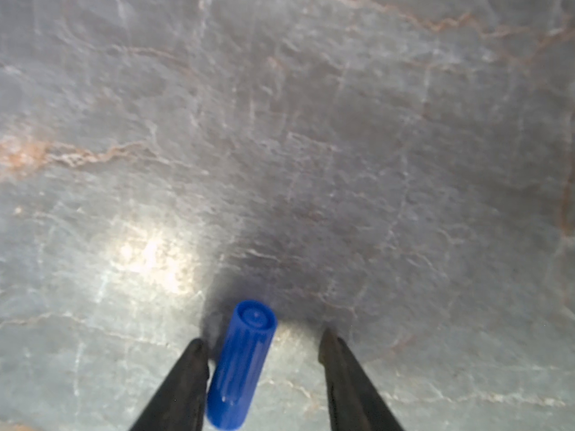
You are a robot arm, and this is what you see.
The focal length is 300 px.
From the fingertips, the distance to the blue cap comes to 1 centimetre.
